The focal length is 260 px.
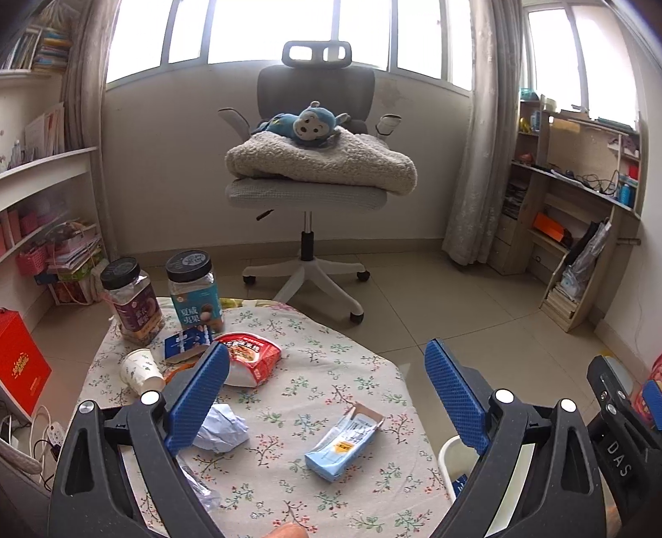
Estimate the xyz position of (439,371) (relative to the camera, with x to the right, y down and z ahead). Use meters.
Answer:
(0.047, 0.044, 0.099)

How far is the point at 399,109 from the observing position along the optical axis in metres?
1.180

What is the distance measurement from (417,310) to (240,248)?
952mm

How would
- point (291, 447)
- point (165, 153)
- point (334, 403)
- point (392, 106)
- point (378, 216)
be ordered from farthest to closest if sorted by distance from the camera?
point (378, 216)
point (392, 106)
point (165, 153)
point (334, 403)
point (291, 447)

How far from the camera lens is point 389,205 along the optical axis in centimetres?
143.7

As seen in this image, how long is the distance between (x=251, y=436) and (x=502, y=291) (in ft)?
4.678

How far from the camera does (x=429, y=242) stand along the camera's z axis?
1.584m

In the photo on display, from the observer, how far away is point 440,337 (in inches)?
35.68

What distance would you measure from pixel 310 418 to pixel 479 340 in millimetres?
825

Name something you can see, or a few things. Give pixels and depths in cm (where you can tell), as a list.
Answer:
- small blue carton (185, 341): 42.5 cm
- floral-cloth table (290, 478): 25.7 cm
- office chair (306, 187): 67.2 cm
- red box (17, 360)
- paper cup (141, 368): 32.2 cm
- crumpled paper ball (221, 428): 26.4 cm

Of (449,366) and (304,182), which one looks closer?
(449,366)

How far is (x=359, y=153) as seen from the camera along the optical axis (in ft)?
2.119

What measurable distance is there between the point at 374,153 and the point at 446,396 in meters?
0.680

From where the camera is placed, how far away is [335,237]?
145.9cm

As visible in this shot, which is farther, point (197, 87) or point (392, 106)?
point (392, 106)

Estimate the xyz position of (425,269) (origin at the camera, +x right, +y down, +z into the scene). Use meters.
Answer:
(0.529, -0.001, 1.393)

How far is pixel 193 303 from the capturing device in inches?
17.21

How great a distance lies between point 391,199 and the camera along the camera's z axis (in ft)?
4.671
